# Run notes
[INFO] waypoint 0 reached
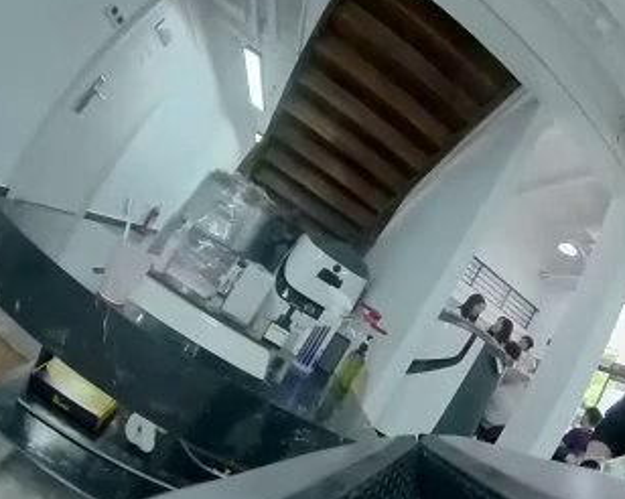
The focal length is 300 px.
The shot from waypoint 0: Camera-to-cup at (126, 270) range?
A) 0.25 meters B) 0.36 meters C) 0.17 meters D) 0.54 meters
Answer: D
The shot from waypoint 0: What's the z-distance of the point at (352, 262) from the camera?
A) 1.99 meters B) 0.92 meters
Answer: A
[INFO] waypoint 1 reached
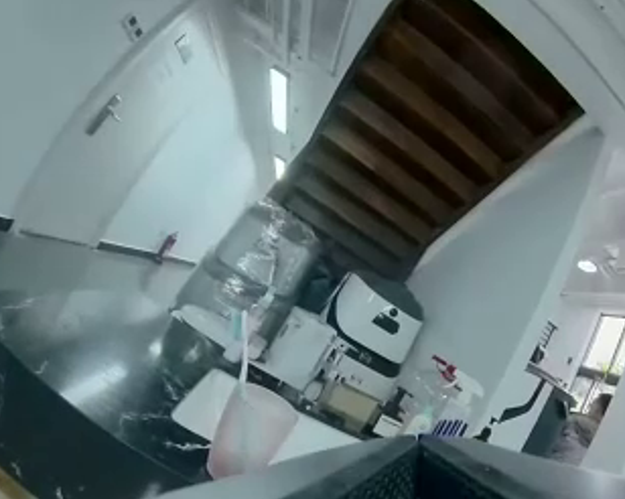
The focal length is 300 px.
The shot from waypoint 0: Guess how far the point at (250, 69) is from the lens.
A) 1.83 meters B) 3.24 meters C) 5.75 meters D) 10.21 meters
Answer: B
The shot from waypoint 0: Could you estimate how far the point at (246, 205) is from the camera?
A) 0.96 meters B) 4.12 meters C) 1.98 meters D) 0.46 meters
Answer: C
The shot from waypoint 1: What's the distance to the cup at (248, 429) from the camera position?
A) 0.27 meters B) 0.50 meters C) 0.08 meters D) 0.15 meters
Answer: A
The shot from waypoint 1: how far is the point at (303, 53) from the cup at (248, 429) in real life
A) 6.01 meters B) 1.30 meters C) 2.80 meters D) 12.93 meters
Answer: C
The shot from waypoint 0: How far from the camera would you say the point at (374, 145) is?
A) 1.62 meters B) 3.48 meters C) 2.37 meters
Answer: C
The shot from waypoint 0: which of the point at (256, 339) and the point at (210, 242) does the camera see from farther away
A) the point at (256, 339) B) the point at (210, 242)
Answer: B
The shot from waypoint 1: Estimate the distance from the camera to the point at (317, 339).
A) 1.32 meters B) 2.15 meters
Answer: A
